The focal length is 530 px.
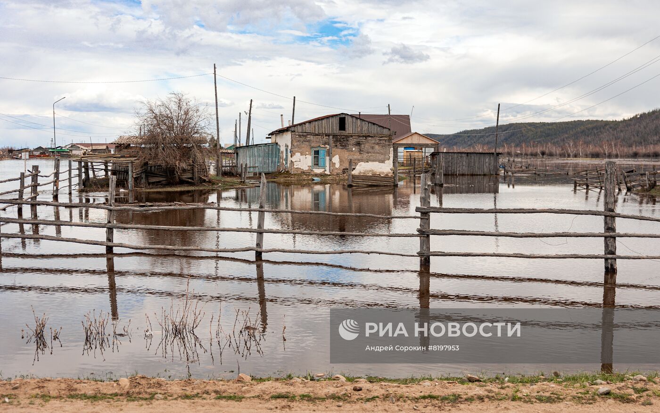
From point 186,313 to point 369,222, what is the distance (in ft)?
33.5

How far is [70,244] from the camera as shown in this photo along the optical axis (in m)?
13.5

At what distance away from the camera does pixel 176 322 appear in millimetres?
7277

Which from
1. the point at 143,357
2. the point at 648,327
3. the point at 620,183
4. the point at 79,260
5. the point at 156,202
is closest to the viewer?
the point at 143,357

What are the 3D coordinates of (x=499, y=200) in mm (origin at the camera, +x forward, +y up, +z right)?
(26344, 292, 8385)

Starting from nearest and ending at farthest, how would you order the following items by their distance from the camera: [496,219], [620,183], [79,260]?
[79,260]
[496,219]
[620,183]

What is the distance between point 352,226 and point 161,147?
57.9ft

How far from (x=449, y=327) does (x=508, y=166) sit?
62609 mm

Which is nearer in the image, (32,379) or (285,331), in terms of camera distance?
(32,379)

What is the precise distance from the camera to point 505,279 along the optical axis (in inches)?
397

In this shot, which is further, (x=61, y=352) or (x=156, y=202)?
(x=156, y=202)

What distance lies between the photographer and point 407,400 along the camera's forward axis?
15.7 feet

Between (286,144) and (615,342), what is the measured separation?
3644 centimetres

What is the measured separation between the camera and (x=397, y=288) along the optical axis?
30.7 ft

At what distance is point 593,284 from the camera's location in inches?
384

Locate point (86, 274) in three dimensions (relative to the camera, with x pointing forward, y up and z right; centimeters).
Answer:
(1029, -131, -473)

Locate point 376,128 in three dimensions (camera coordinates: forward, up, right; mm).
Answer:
(42625, 6226, 3728)

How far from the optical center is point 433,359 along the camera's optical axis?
623 centimetres

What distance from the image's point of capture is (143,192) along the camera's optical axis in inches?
1145

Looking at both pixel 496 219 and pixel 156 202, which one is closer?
pixel 496 219

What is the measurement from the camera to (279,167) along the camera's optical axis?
4281 centimetres

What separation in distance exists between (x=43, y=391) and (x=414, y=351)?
399cm

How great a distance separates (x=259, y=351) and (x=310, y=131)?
117ft
